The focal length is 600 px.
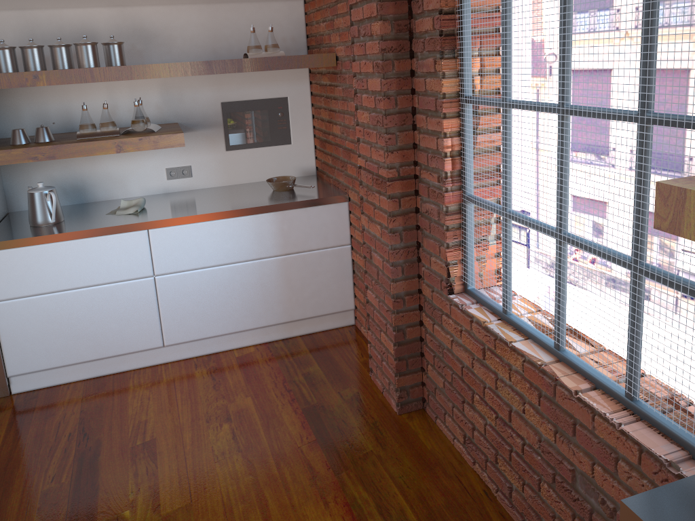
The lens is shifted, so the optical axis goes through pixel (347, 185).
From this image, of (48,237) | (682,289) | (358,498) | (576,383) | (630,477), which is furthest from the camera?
(48,237)

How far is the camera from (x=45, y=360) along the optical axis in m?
3.25

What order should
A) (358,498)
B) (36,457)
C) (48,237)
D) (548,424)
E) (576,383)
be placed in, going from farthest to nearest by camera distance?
(48,237)
(36,457)
(358,498)
(548,424)
(576,383)

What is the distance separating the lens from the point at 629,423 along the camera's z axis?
1.61 meters

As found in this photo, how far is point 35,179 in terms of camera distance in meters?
3.73

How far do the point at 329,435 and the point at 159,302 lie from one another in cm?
128

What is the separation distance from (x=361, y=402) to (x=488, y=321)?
3.42ft

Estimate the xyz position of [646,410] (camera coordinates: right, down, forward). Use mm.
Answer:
(803, 606, 1605)

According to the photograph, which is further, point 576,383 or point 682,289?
point 576,383

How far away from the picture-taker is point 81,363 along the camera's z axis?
3.34 meters

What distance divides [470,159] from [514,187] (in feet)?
16.2

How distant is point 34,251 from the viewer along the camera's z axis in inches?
123

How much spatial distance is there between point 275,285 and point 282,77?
4.70 feet

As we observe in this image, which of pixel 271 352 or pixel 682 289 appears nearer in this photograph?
pixel 682 289

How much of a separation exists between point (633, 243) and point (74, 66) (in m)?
3.01

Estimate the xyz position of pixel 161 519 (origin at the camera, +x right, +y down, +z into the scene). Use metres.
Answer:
(-0.72, 1.28, 2.29)

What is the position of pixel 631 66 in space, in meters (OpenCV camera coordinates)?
(2.58, -1.08, 5.42)

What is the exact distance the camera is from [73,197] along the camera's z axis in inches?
150

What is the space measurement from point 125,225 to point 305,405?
1.36 meters

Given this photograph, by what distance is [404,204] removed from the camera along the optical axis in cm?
266

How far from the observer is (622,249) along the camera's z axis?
19.1 ft

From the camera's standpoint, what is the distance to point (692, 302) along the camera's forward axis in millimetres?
5247

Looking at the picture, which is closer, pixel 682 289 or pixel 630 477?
pixel 682 289
